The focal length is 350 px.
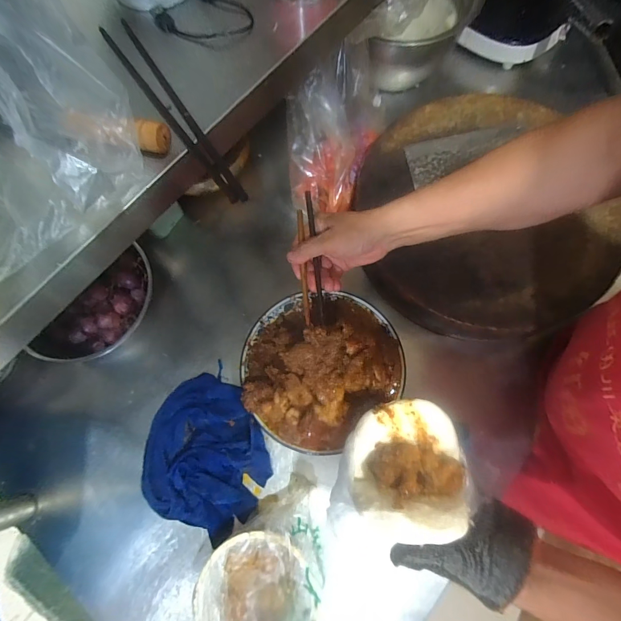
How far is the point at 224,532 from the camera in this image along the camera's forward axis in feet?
1.61

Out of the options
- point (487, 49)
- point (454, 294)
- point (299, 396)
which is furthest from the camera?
point (487, 49)

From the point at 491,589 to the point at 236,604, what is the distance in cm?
28.6

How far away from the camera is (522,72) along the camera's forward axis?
707mm

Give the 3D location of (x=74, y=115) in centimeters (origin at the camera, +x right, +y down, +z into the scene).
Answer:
(-17.6, -14.6, 26.2)

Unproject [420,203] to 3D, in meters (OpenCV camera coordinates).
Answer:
(0.127, -0.124, 0.407)

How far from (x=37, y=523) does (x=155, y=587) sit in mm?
201

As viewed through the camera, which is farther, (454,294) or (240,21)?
(454,294)

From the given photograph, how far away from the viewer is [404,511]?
29.9 cm

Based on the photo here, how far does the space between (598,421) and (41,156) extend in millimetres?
522

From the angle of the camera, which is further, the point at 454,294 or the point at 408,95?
the point at 408,95

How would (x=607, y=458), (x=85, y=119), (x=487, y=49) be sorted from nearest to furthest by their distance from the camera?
(x=85, y=119) < (x=607, y=458) < (x=487, y=49)

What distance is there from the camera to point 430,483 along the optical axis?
1.094 ft

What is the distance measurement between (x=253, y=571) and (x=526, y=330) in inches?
18.96

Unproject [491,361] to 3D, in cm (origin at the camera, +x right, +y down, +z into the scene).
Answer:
(29.1, 8.2, 56.3)

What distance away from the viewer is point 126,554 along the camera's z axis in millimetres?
492

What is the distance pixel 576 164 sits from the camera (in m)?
0.34

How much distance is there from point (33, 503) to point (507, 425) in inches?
27.98

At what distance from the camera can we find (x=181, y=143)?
1.038 ft

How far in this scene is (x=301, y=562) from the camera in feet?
1.43

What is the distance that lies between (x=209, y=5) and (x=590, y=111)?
1.271ft

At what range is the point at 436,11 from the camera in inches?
26.64

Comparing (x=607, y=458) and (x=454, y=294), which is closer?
(x=607, y=458)
